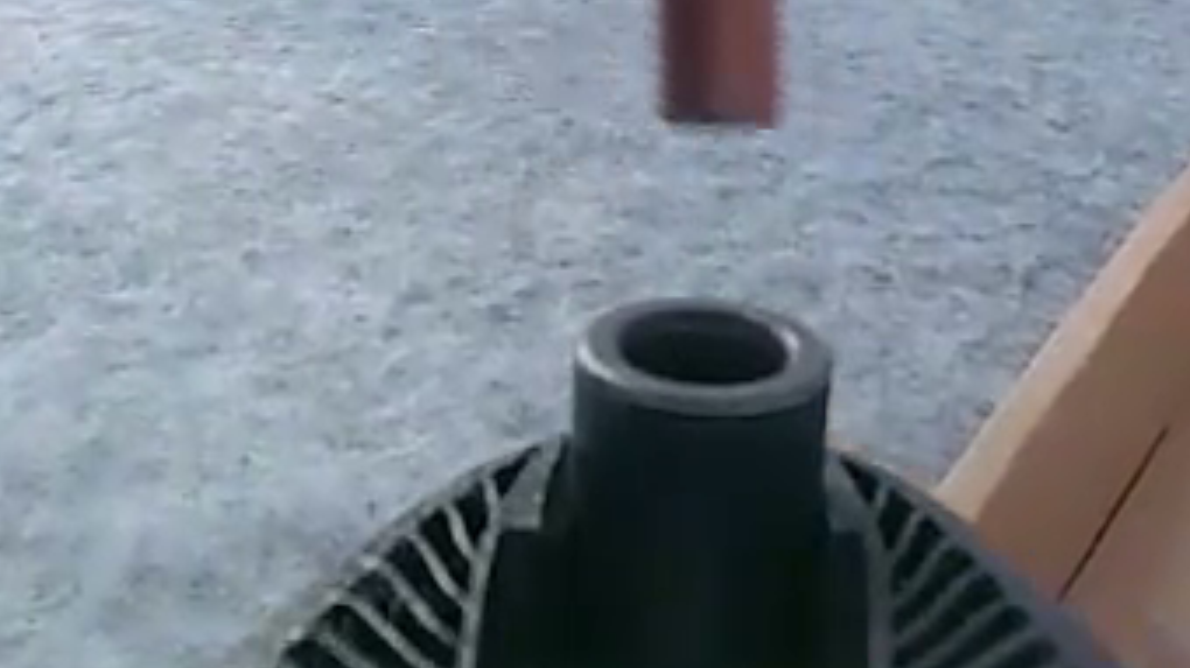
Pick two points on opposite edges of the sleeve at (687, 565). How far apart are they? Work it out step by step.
Actual size ≈ 1.9 cm
Endpoints: (564, 564), (827, 568)
Size in pixels = sqrt((827 - 564)^2 + (568 - 564)^2) = 263 px
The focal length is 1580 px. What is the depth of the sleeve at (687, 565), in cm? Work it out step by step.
Depth = focal length * actual size / size in pixels = 1580 * 1.9 / 263 = 11.4 cm
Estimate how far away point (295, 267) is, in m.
0.300
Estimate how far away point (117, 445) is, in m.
0.255
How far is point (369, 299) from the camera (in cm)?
29.0
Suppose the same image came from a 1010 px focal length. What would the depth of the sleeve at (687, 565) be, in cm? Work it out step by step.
Depth = focal length * actual size / size in pixels = 1010 * 1.9 / 263 = 7.3 cm
